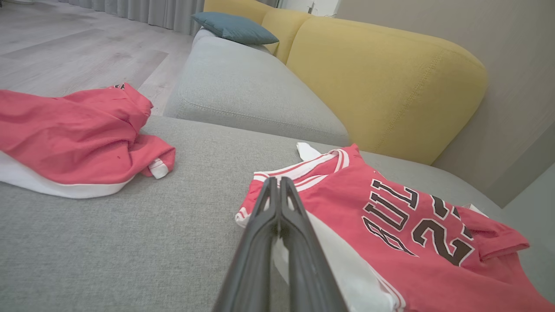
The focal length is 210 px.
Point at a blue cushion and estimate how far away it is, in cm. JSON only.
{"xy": [234, 28], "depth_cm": 137.8}
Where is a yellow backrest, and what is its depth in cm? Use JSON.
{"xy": [390, 86], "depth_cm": 62.7}
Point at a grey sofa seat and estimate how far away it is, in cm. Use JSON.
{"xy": [108, 242], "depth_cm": 15.9}
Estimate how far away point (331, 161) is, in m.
0.30
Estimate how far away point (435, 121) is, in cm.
62.7
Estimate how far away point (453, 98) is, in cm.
59.0
